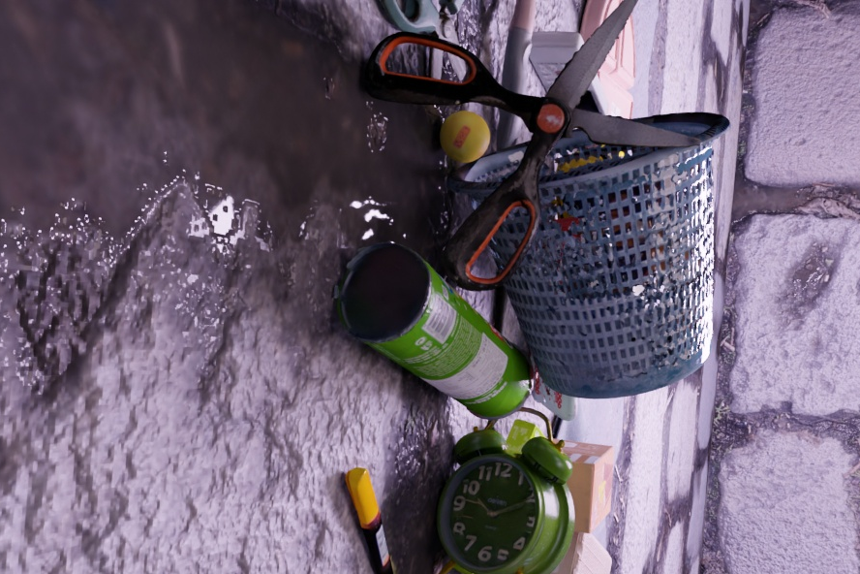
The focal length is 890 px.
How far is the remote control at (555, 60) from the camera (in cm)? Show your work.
Edge pixels: (534, 33), (611, 113)
Real size across the view: about 11.7 cm
Size in pixels = sqrt((611 - 534)^2 + (113 - 33)^2) = 111 px
Depth = focal length * real size / size in pixels = 890 * 11.7 / 111 = 93.8 cm
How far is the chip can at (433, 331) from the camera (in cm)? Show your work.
Edge pixels: (345, 271), (530, 390)
Real size across the view: about 16.6 cm
Size in pixels = sqrt((530 - 345)^2 + (390 - 271)^2) = 220 px
Depth = focal length * real size / size in pixels = 890 * 16.6 / 220 = 67.2 cm
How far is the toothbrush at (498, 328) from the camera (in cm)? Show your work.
Edge pixels: (501, 287), (489, 424)
Real size across the view: about 13.4 cm
Size in pixels = sqrt((501 - 489)^2 + (424 - 287)^2) = 138 px
Depth = focal length * real size / size in pixels = 890 * 13.4 / 138 = 86.4 cm
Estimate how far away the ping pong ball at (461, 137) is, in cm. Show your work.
Edge pixels: (465, 110), (465, 163)
Real size across the view: about 4.3 cm
Size in pixels = 163 - 110 = 53 px
Depth = focal length * real size / size in pixels = 890 * 4.3 / 53 = 72.2 cm
